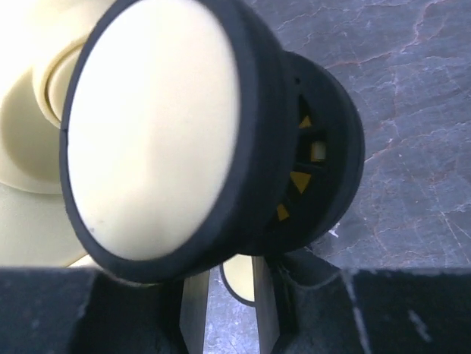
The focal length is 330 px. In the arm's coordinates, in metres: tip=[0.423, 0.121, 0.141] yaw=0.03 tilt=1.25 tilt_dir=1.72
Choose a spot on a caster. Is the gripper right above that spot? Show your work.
Caster: pixel (214, 139)
Spot straight below the gripper: (287, 244)
Offset right in the image ≈ 0.030 m (as if seen from straight overhead; perspective puts the point's pixel left of the landing spot)
Offset up in the image ≈ -0.008 m (as if seen from straight overhead; perspective puts the point's pixel above the landing spot)
Image right, in the arm's axes = (cos(yaw), sin(yaw)) = (cos(0.03), sin(0.03)) = (1.000, 0.030)
Image up, in the arm's axes = (-sin(yaw), cos(yaw)) = (-0.030, 1.000)
Move = offset right · image right + offset up · image up = 0.030 · (1.000, 0.030) + (-0.008) · (-0.030, 1.000) = (0.030, -0.007) m
Target = tip + move = (0.423, 0.121) + (0.030, -0.007) = (0.453, 0.114) m
Length of the move = √(0.030² + (-0.007)²) = 0.031 m
Lined up (within 0.02 m)? 0.031 ≥ 0.02, so no
